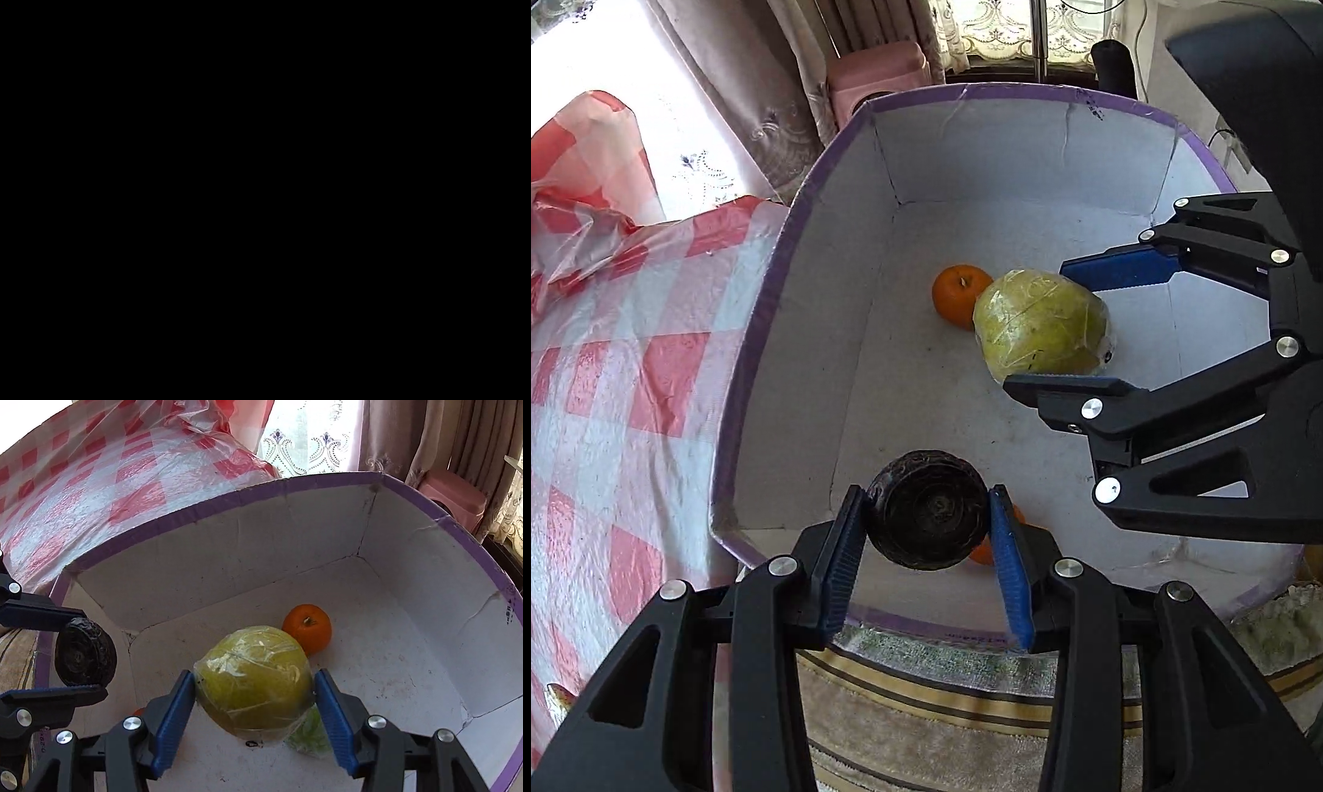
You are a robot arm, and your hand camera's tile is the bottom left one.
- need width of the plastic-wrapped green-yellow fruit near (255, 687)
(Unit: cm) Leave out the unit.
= 5.4
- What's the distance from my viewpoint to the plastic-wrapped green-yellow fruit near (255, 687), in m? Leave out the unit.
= 0.098
